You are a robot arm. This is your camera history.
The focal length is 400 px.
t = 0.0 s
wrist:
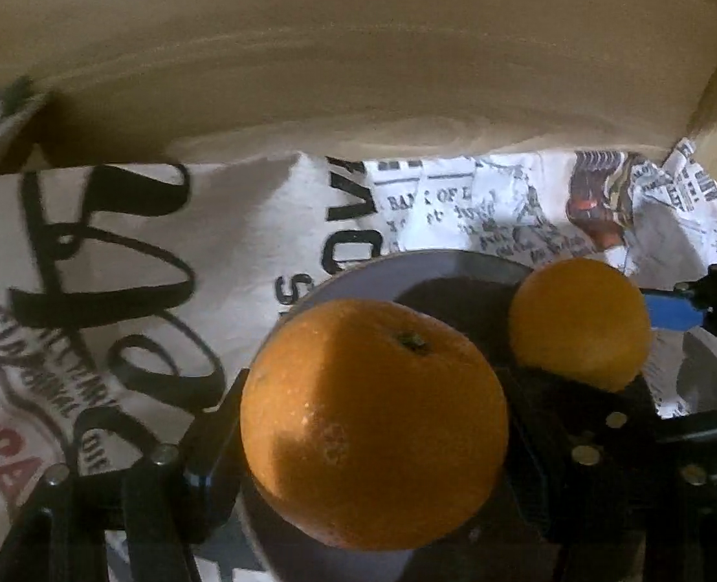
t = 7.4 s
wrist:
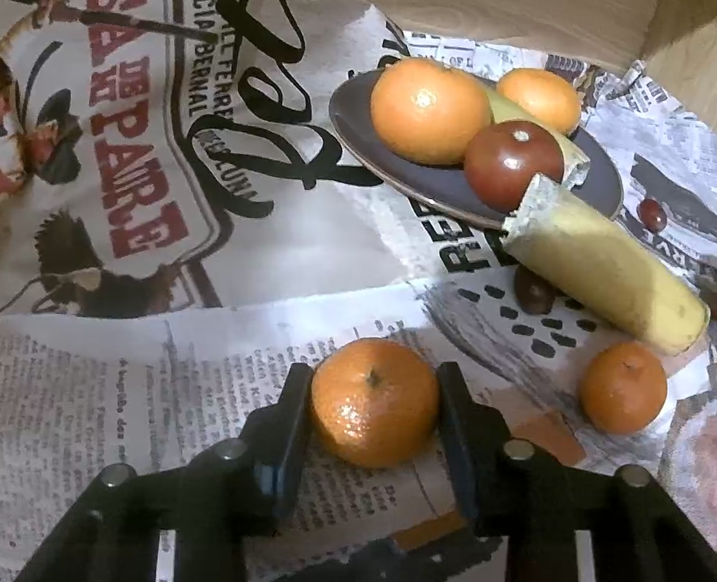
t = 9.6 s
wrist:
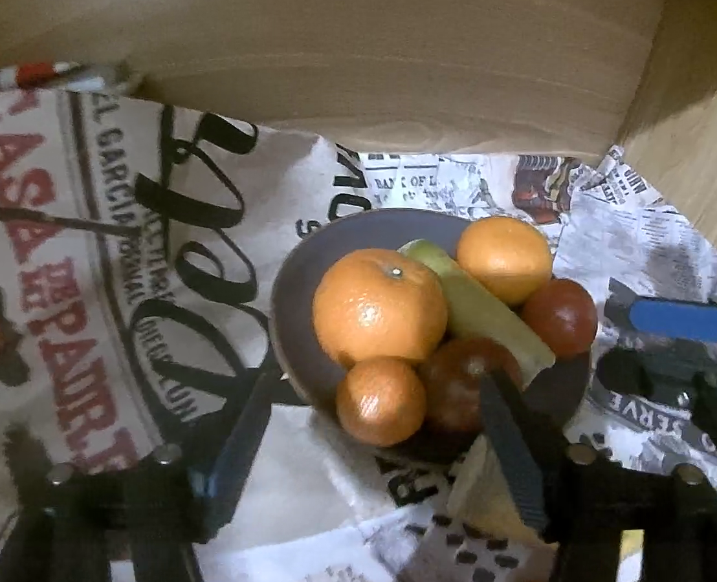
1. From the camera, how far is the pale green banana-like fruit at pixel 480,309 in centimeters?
Approximately 20.4 cm
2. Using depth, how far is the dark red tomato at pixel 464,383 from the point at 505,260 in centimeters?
Approximately 9.4 cm
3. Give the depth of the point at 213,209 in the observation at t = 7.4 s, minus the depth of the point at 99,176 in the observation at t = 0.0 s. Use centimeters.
7.7 cm
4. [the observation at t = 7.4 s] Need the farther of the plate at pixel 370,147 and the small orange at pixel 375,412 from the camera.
The plate
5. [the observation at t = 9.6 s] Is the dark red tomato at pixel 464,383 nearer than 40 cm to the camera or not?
Yes
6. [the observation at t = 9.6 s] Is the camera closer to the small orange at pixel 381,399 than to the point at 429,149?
Yes
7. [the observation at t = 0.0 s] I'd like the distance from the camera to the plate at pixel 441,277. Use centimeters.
Approximately 19.8 cm
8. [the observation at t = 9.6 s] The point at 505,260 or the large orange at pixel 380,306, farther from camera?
The point at 505,260
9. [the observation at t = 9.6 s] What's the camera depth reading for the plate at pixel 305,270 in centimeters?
Approximately 23.9 cm
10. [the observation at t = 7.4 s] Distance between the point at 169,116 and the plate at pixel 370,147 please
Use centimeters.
Approximately 12.9 cm
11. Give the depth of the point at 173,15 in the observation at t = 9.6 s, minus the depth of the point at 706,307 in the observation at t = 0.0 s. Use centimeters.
7.3 cm
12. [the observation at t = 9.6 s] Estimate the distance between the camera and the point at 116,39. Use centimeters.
Approximately 19.2 cm
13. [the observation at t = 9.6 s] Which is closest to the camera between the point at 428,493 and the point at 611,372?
The point at 611,372
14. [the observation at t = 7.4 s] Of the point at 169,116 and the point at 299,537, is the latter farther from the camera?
No
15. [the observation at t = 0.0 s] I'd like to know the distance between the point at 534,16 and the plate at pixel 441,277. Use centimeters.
Approximately 16.3 cm
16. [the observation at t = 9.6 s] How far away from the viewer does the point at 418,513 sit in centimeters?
Approximately 16.2 cm
